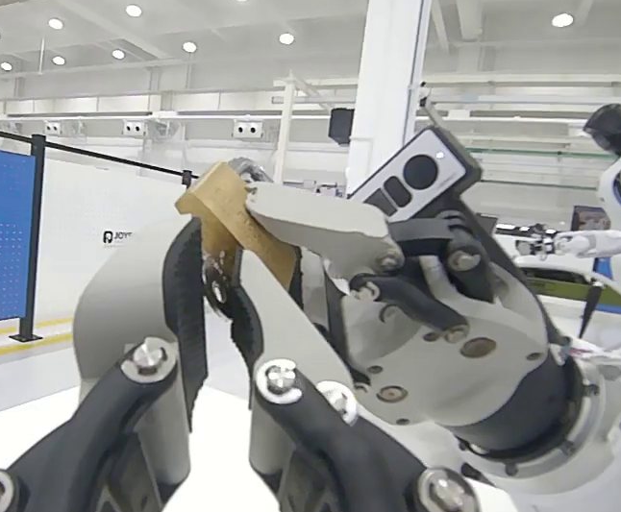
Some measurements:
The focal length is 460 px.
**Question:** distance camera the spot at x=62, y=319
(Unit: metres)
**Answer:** 2.65 m.

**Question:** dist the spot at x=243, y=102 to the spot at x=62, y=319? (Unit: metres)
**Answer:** Roughly 5.86 m in a straight line.

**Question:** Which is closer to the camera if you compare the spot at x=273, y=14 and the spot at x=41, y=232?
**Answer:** Closer: the spot at x=41, y=232

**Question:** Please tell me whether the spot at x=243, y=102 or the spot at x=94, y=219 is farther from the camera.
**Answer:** The spot at x=243, y=102 sits farther back.

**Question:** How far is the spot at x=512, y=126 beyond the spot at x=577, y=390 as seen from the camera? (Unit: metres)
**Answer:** 7.00 m behind.

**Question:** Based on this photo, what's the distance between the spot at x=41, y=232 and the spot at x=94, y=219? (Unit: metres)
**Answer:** My estimate is 0.40 m.

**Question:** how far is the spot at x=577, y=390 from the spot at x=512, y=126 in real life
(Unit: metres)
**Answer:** They're about 7.79 m apart.

